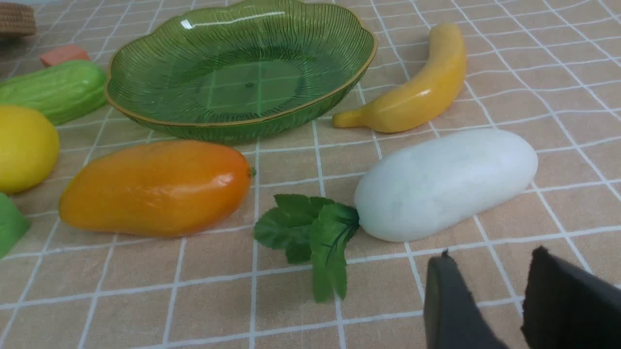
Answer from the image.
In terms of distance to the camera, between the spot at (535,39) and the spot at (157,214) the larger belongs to the spot at (535,39).
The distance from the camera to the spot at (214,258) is twenty-eight centimetres.
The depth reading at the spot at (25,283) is twenty-eight centimetres.
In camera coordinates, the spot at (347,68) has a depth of forty-three centimetres.
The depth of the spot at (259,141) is thirty-seven centimetres.
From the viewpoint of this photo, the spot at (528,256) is twenty-six centimetres away.
